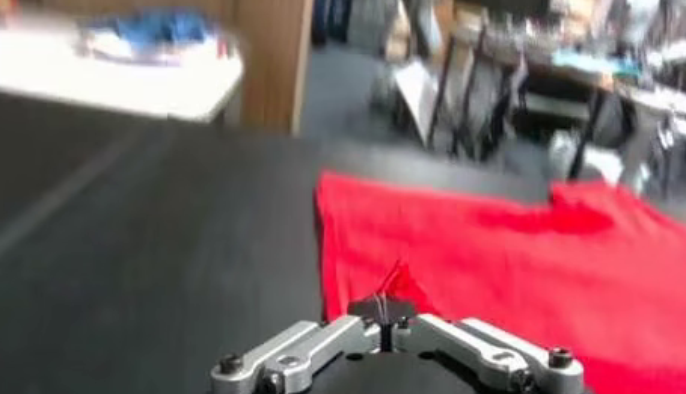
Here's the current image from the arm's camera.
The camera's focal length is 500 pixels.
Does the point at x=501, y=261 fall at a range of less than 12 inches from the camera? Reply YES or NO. NO
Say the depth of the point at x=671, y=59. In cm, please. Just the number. 238.7
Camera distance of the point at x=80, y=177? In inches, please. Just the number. 19.4
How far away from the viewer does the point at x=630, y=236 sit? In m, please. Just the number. 0.573
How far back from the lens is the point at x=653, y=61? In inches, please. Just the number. 93.6
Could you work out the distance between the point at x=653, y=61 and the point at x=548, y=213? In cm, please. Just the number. 231.7
